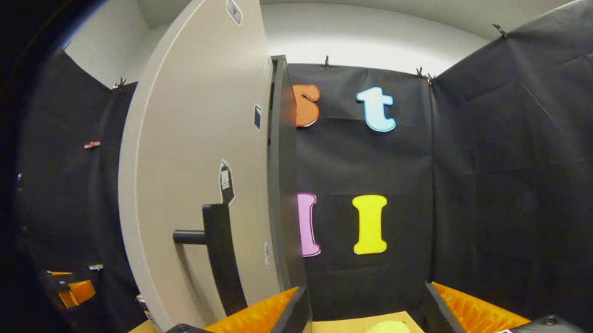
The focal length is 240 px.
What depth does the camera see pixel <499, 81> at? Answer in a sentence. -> The camera is 151 mm from pixel <499, 81>.
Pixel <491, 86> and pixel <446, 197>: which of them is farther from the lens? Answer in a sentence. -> Pixel <446, 197> is further.
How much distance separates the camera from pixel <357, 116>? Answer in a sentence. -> I'd estimate 301 mm.
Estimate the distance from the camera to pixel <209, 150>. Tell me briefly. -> Somewhere near 63 mm.
